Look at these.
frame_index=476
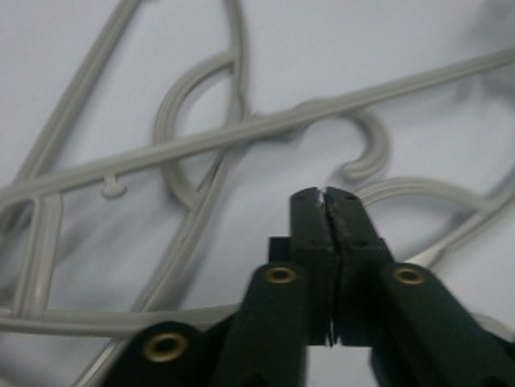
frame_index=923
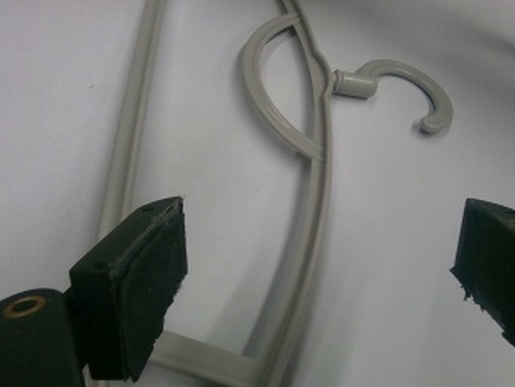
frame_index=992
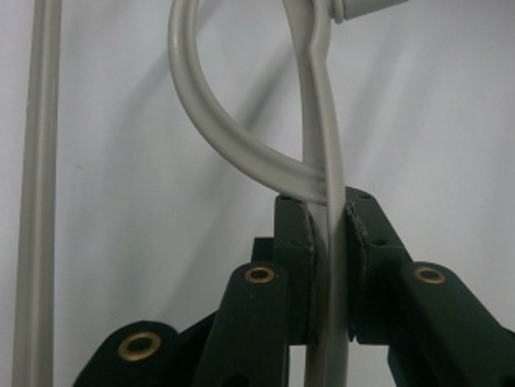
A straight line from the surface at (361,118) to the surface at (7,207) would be 0.172 m long.
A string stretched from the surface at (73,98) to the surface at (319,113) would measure 0.139 m.
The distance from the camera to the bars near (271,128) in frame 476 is 0.211 m.
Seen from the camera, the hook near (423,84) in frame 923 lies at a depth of 0.235 m.
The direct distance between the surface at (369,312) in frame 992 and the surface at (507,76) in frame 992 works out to 0.206 m.
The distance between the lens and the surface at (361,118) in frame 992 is 0.189 m.
